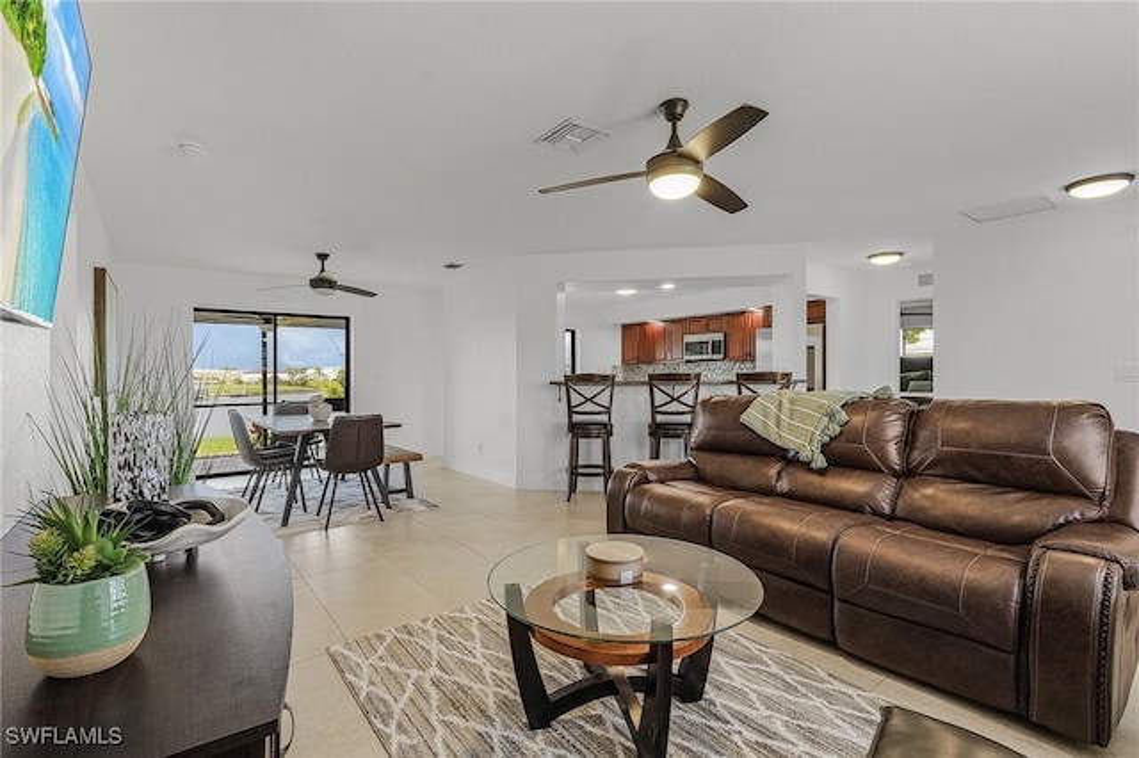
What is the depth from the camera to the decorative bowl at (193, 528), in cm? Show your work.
Opposite edges: (156, 559), (241, 499)
True size parallel to the image plane ≈ 24.6 cm
Size in the image = √((241 − 156)² + (559 − 499)²) = 104 px
Focal length ≈ 540 px
Depth = focal length × true size / size in the image = 540 × 24.6 / 104 = 127.7 cm
